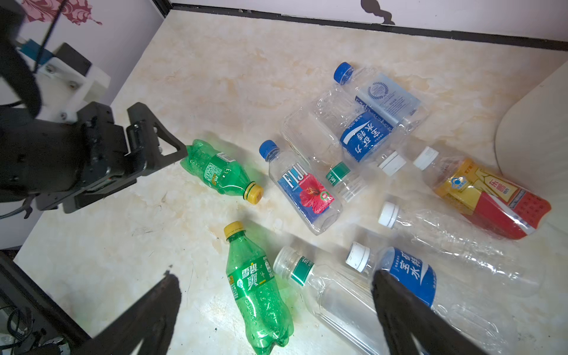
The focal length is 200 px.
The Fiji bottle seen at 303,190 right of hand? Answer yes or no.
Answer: yes
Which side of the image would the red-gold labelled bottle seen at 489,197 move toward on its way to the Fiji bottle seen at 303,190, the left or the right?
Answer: left
